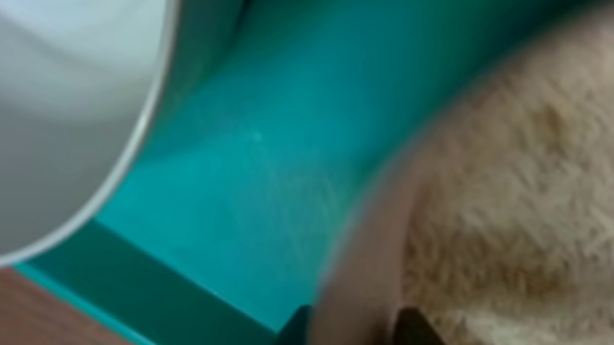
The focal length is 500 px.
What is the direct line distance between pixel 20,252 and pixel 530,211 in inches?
3.4in.
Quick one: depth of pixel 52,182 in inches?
3.7in.
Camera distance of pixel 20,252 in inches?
3.2in.
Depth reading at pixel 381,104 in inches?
3.9in.
